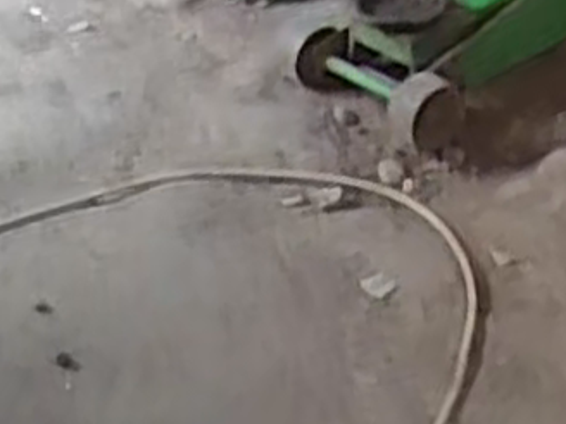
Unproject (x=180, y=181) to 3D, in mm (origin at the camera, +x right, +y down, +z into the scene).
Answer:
(-119, -35, 1528)

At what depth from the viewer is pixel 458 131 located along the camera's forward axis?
60.28 inches

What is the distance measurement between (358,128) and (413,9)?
7.04 inches

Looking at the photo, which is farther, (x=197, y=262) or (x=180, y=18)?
(x=180, y=18)

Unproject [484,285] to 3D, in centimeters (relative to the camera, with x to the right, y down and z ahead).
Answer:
(20.1, 7.3, 134.3)

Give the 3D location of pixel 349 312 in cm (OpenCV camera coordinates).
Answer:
(6.6, 10.0, 133.4)

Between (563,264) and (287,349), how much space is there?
29.7 centimetres

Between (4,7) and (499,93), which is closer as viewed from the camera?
(499,93)

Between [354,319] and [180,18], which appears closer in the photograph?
[354,319]

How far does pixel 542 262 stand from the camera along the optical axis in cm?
137.2

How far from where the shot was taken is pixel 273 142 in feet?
5.113

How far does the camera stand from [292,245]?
142.6 cm

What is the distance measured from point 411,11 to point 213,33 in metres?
0.315

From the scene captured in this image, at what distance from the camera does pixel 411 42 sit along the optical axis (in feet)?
5.250

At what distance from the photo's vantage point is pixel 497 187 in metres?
1.491

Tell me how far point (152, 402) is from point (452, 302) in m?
0.312

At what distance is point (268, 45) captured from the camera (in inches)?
68.07

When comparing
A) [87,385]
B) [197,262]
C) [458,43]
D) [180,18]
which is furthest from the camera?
[180,18]

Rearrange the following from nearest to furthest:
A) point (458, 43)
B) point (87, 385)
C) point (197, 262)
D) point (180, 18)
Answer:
point (87, 385), point (197, 262), point (458, 43), point (180, 18)

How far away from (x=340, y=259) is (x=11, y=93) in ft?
1.758

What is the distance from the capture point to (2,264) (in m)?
1.380

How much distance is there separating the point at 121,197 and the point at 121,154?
7.8 centimetres

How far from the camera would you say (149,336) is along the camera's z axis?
1.323 meters
